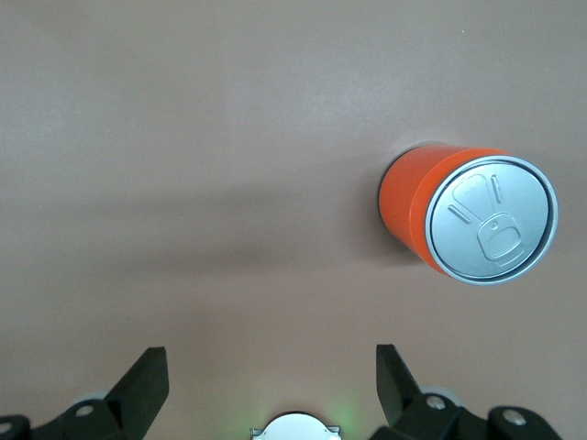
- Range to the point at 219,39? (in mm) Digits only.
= 569
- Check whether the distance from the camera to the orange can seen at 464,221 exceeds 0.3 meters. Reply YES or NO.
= YES
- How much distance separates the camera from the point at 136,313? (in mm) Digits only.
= 682
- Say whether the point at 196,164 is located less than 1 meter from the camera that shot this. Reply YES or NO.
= YES
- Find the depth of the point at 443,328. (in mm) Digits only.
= 692
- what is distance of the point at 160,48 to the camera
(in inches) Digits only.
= 23
